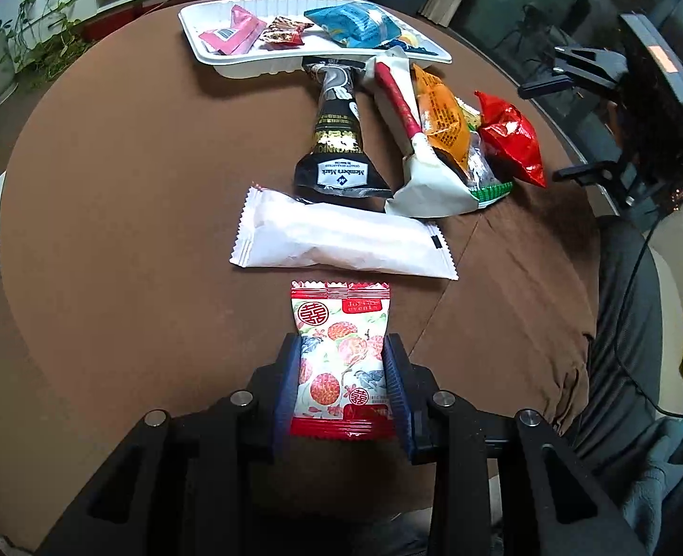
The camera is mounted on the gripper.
What is the Euclidean distance between the white rectangular plastic tray located at [237, 62] and the blue bag located at [353, 24] in centimetres? Tell me briefly.
About 14.1 centimetres.
At what distance from the camera does the dark red sweet located at [285, 31] appear in centimetres? Answer in a sentence.
It's about 21.7 centimetres away.
The small red-and-white lychee-print candy packet located at [341, 361] — depth in centimetres? Tell me briefly.
12.2 centimetres from the camera.
